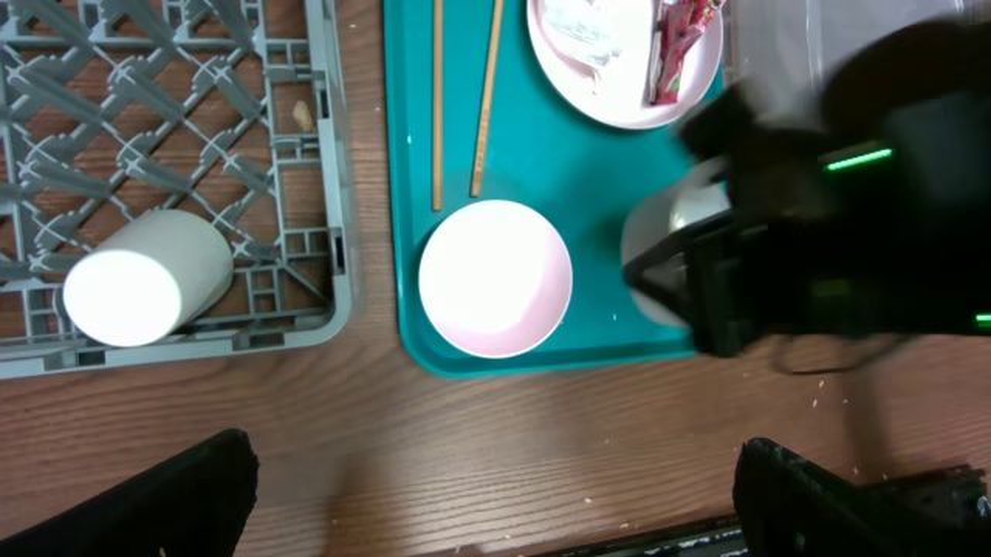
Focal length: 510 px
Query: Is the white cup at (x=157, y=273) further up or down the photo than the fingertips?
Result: up
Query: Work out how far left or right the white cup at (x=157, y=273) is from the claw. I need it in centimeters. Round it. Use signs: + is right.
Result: -18
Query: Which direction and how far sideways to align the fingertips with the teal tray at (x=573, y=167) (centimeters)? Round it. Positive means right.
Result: +7
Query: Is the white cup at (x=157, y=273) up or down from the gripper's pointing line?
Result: down
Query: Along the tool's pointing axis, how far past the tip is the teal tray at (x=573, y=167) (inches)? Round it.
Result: 15
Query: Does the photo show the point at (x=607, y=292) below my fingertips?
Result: no
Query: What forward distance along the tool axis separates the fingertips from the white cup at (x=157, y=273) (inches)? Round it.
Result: 7
